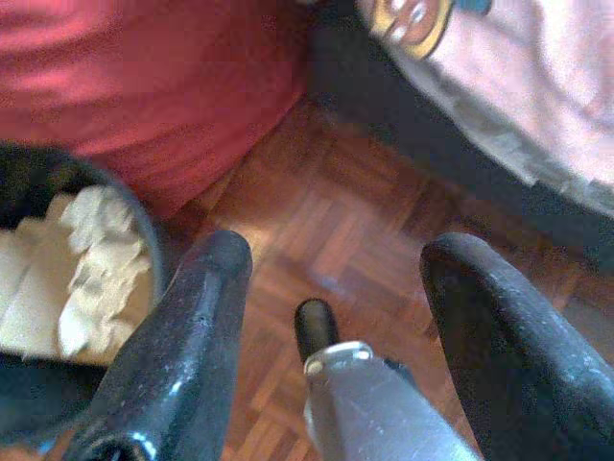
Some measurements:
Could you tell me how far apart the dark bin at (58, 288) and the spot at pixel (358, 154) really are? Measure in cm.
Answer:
49.6 centimeters.
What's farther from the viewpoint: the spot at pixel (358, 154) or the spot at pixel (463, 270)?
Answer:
The spot at pixel (358, 154).
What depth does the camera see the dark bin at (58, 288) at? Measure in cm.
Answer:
50.5 centimeters.
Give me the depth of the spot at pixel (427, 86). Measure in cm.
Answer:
41.4 centimeters.
